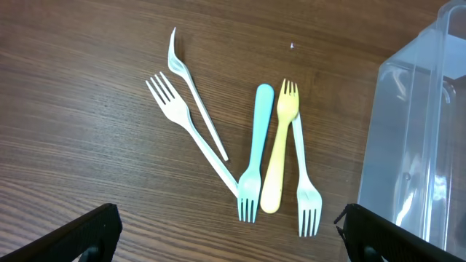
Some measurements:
### Starting a slow downward pan at the top of the picture, which would a viewer see before the other: the pale blue fork located at (253, 157) or the white fork located at (307, 207)?
The pale blue fork.

### If a level laser beam moves downward across the image from its top, which of the white fork located at (307, 207) or the pale blue fork located at (253, 157) does it cross first?
The pale blue fork.

